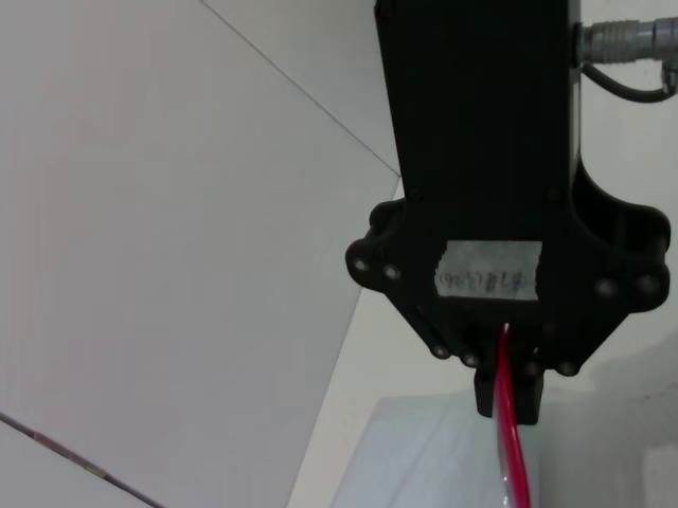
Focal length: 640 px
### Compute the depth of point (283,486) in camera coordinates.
56.5 centimetres

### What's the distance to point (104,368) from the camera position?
49.9 centimetres

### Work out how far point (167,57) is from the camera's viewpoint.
62.1 centimetres

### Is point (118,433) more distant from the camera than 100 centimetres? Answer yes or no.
no

